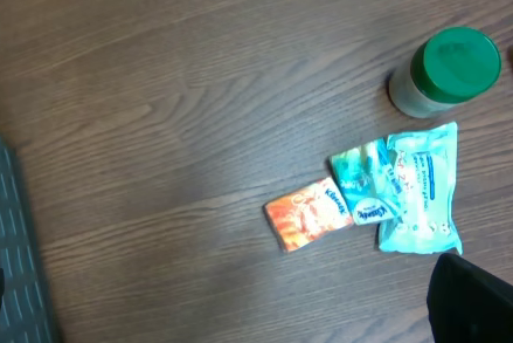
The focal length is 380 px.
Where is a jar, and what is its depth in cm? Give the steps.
Location: (450, 71)
Opposite edges: (426, 42), (460, 103)
Span in the image = √((460 - 426)² + (103 - 42)²) = 70 px
Physical span ≈ 6.2 cm
Distance = focal length · physical span / span in the image = 380 · 6.2 / 70 = 33.7 cm
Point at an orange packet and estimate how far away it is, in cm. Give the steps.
Location: (310, 212)
Opposite edges: (274, 229), (343, 199)
Span in the image = √((343 - 274)² + (229 - 199)²) = 75 px
Physical span ≈ 7.3 cm
Distance = focal length · physical span / span in the image = 380 · 7.3 / 75 = 37.0 cm
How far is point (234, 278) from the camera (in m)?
0.399
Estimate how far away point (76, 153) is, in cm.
43.8
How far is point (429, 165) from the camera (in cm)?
37.1
